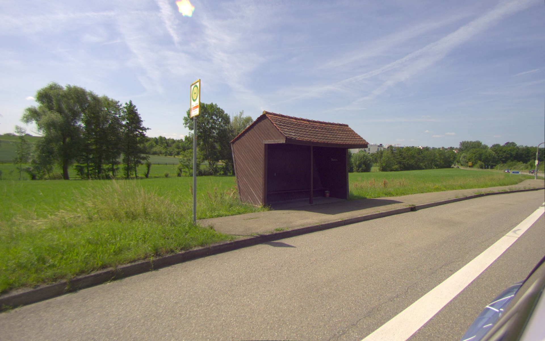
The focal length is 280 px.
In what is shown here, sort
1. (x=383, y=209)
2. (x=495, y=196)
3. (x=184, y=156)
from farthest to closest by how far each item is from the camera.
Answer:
(x=184, y=156) → (x=495, y=196) → (x=383, y=209)

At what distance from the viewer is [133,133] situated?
6888cm

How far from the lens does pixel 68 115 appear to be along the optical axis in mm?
57421

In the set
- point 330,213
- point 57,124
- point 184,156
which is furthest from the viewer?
point 184,156

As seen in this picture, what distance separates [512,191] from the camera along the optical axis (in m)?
18.5

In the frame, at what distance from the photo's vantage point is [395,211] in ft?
30.6

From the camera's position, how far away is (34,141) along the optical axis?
179 feet

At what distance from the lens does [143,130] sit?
66.2 m

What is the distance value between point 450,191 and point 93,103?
211 feet

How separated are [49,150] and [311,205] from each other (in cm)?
6356

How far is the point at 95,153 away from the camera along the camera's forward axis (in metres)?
60.1

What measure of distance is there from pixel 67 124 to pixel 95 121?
5036 millimetres

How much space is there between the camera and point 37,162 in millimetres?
54829

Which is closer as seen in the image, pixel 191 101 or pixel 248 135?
pixel 191 101

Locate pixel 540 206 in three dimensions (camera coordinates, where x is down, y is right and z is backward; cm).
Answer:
(152, 1101, -1141)

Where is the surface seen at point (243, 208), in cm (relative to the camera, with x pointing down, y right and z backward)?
(123, -80, -884)

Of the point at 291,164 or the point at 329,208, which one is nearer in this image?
the point at 329,208

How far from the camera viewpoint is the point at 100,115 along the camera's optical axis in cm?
6056

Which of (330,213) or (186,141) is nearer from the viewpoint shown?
(330,213)

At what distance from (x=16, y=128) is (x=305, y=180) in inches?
2721

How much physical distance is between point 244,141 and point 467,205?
375 inches

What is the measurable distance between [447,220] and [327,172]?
550cm

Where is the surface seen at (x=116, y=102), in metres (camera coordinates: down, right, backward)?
(-14.52, -35.78, -66.02)
